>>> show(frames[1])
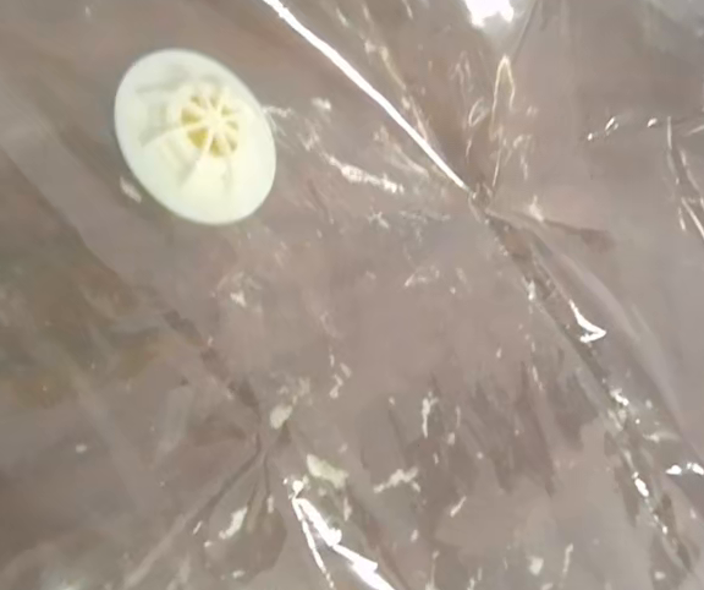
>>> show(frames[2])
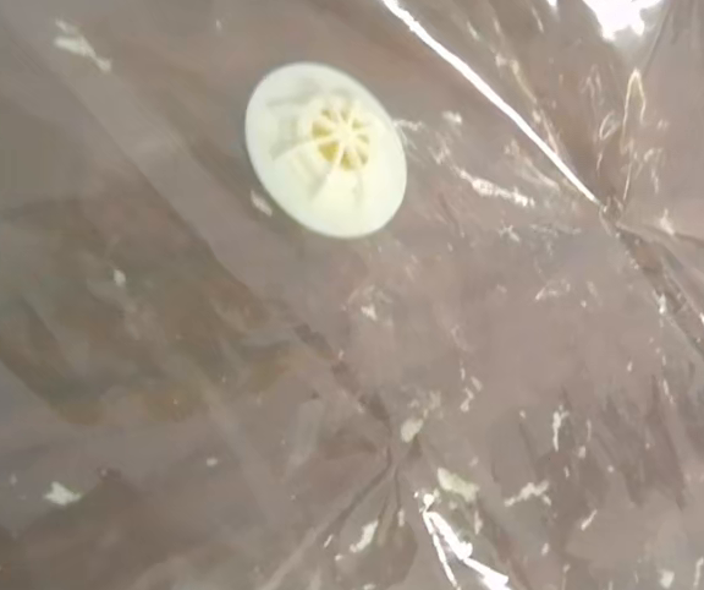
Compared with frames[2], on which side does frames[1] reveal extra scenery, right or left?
right

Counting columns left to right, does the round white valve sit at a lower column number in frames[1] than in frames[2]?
yes

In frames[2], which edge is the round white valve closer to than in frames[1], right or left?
right

